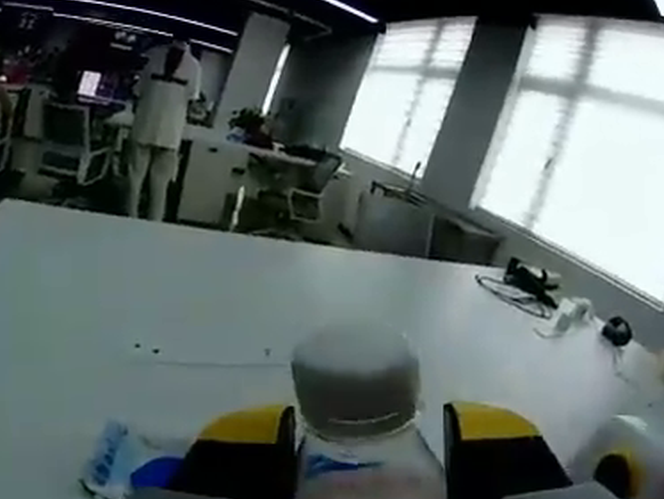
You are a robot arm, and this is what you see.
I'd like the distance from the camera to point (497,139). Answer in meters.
2.762 meters.
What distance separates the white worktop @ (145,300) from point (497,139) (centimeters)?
288.4 centimeters.
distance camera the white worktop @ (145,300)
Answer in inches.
26.0 inches.
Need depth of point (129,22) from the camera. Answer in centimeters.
441.5 centimeters.
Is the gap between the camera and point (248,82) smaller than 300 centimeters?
No.
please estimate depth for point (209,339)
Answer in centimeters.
62.4 centimeters.
